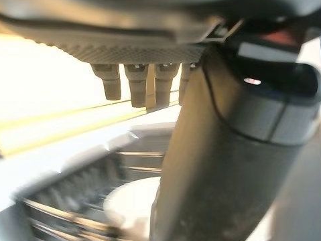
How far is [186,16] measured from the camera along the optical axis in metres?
0.05

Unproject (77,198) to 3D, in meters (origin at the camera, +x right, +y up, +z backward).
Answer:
(-0.162, -0.151, -0.395)

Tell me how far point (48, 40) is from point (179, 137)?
51 mm

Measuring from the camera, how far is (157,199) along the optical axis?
95mm

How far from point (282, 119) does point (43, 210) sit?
366mm

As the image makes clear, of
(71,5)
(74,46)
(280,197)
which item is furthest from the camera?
(280,197)

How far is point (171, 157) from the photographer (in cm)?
7.7

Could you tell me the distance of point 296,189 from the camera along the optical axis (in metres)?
0.14

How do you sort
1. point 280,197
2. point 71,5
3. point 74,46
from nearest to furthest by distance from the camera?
point 71,5
point 74,46
point 280,197

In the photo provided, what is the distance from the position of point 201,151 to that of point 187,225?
0.04m

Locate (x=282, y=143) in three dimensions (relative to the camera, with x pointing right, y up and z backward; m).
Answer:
(0.031, -0.006, -0.053)

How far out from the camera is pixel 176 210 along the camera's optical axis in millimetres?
78

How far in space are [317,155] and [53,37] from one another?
7.71 inches

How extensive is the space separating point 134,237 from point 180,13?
21.5 cm

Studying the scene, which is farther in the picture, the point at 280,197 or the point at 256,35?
the point at 280,197

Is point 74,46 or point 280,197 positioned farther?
point 280,197

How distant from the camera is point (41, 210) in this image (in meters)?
0.32

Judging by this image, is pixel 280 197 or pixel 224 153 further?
pixel 280 197

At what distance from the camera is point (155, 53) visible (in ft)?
0.23

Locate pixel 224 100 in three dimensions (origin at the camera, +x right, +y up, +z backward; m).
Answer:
(0.017, 0.005, -0.054)

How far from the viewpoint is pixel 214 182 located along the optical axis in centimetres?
6.4

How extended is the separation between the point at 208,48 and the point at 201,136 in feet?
0.09

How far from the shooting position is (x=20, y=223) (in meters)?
0.33
